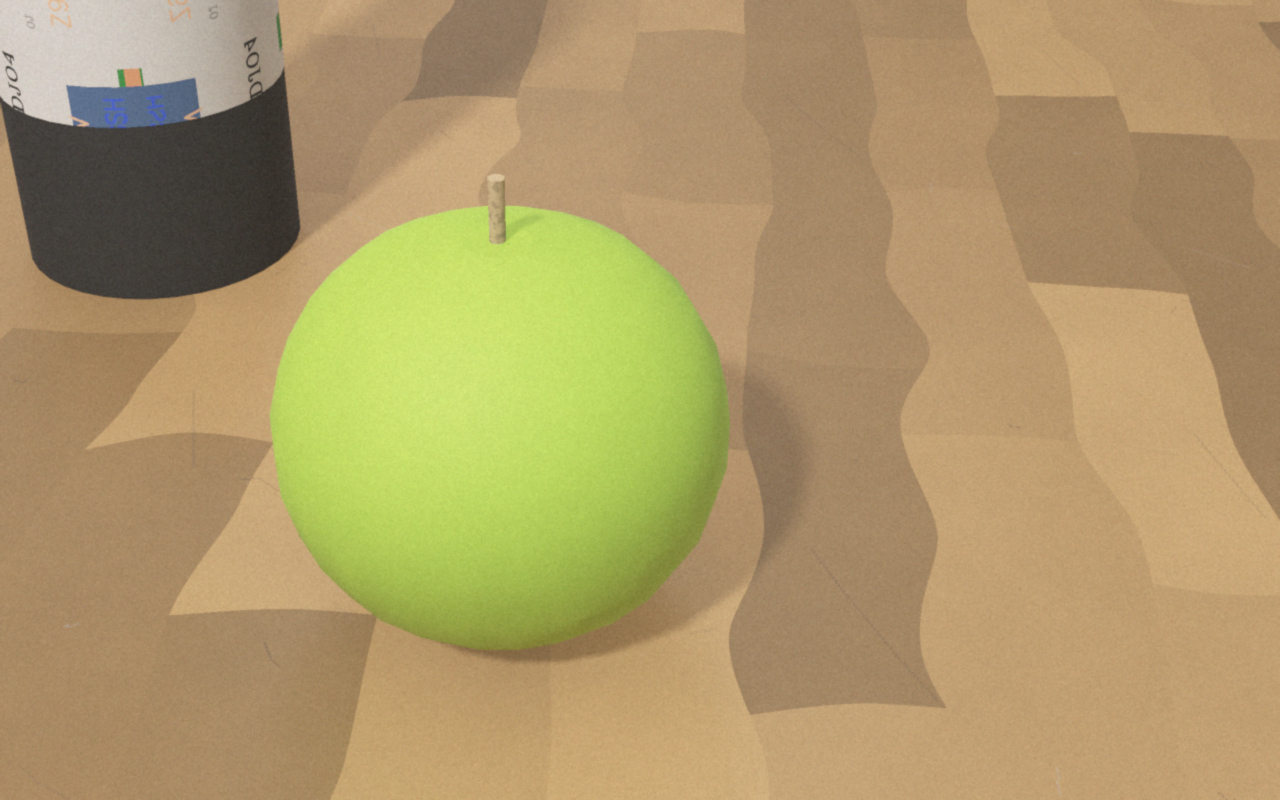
(1) In this photo, does the surface at (626, 248) lie less than 100 mm from the point the shot was taken from? Answer yes or no.
Solution: No.
(2) How far is the surface at (288, 35) from where the picture was taken in millimetres?
Solution: 484 mm.
(3) How far into the scene is the surface at (316, 553), counting from the camera in millimetres?
Solution: 251 mm.
